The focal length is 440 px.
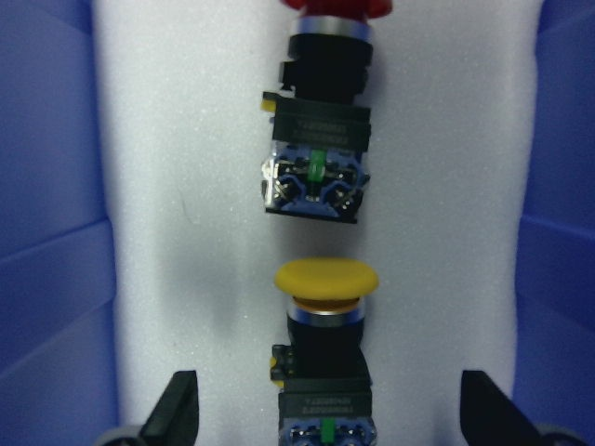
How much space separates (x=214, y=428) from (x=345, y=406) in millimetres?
74

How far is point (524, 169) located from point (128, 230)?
0.172 meters

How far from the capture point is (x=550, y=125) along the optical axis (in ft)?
0.558

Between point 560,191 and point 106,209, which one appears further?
point 106,209

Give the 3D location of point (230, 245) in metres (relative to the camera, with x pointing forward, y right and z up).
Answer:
(0.189, -0.033, -0.010)

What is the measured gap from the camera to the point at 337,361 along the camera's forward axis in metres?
0.170

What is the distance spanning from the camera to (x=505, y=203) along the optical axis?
0.615 ft

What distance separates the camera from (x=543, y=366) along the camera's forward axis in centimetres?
17.9

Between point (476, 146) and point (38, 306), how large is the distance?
6.93 inches

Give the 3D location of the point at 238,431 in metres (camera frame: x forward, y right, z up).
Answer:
(0.203, -0.031, -0.098)

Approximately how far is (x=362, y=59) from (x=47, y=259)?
5.15 inches

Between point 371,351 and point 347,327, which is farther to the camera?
point 371,351

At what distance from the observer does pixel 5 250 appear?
133 millimetres

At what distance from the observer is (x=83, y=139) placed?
17.3 centimetres

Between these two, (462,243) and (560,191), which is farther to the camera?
(462,243)

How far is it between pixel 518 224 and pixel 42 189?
19.0 centimetres

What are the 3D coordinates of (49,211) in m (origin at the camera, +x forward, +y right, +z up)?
(0.155, -0.091, 0.004)

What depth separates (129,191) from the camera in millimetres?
187

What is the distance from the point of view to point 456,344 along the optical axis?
20.0 centimetres

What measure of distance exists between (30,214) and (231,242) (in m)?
0.076

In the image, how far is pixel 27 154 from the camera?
14.4cm
